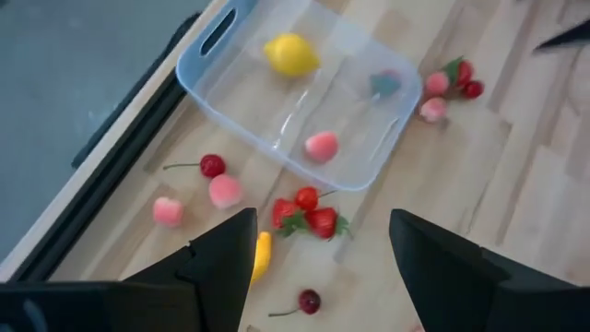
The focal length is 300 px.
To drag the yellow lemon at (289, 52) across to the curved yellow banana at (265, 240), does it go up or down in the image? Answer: down
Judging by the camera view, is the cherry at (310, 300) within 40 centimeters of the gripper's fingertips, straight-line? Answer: yes
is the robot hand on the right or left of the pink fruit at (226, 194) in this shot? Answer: right
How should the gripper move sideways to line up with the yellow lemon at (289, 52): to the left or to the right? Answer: left
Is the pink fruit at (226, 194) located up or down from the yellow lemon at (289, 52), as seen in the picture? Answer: down
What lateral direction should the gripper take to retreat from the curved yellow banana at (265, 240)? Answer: right
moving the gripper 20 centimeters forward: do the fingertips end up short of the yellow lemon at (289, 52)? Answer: yes
